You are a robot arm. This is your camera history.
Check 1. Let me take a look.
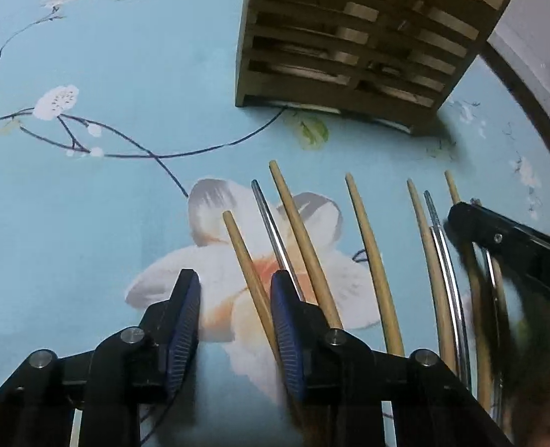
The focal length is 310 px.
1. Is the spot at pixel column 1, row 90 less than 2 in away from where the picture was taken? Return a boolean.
False
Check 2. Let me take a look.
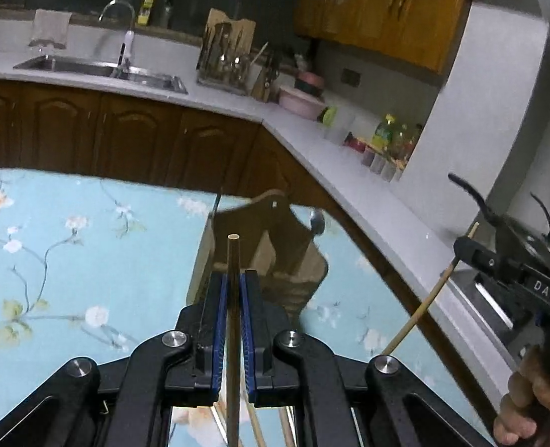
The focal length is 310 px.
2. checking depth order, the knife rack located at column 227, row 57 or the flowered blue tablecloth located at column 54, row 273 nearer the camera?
The flowered blue tablecloth
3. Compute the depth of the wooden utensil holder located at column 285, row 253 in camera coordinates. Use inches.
16.1 in
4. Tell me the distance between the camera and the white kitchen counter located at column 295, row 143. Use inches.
45.4 in
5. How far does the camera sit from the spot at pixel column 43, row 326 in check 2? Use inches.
10.7 in
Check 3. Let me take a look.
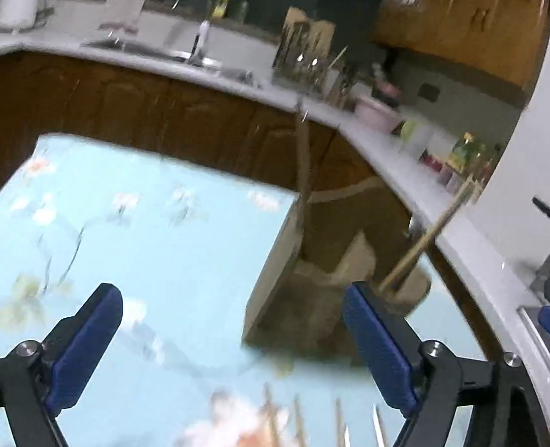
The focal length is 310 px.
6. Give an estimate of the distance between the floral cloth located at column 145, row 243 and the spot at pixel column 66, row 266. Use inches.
4.1 in
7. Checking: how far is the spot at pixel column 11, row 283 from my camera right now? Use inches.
8.6 in
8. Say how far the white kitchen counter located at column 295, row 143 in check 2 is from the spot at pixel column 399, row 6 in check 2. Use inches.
29.0 in
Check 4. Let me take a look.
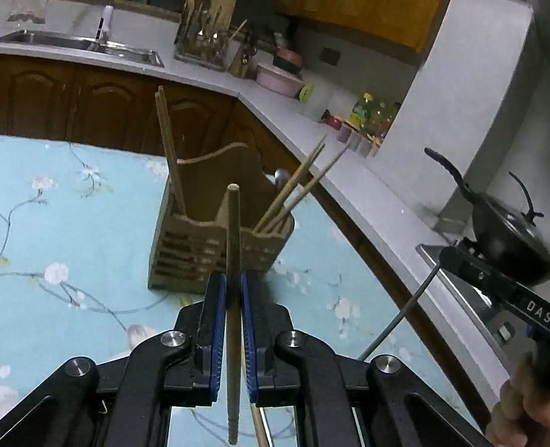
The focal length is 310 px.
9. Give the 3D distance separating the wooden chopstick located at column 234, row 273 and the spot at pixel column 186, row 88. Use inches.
49.8 in
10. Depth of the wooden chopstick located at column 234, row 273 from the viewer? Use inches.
4.7 in
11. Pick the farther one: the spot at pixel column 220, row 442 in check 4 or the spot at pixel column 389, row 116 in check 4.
The spot at pixel column 389, row 116 in check 4
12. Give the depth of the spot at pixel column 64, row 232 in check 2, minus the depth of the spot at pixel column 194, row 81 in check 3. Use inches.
-25.9 in
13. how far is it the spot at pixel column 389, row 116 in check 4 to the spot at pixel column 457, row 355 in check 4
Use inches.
41.8 in
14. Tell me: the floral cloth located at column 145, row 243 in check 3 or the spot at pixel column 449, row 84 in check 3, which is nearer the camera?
The floral cloth located at column 145, row 243 in check 3
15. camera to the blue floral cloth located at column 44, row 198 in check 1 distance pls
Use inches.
4.7 in
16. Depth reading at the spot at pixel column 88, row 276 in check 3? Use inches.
10.9 in
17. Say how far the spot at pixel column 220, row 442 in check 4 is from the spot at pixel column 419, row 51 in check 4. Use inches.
43.7 in
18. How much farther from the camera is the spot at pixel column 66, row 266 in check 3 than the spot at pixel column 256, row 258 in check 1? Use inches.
5.3 in
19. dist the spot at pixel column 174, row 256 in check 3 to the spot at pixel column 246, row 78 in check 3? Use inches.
47.6 in
